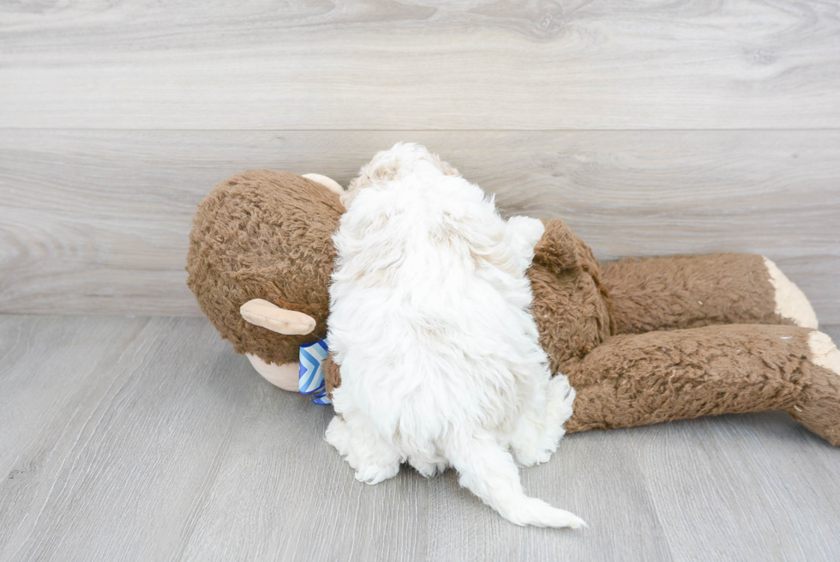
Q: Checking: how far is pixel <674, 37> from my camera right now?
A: 23.1 inches.
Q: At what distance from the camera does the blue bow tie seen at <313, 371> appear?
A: That's 22.6 inches.
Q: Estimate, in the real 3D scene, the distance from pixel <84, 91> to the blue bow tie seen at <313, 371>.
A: roughly 12.1 inches
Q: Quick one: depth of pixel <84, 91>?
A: It's 25.1 inches away.
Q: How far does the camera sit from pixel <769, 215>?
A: 25.4 inches, roughly.
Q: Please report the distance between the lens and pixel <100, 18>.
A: That's 24.1 inches.
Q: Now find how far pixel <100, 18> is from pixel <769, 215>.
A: approx 22.5 inches
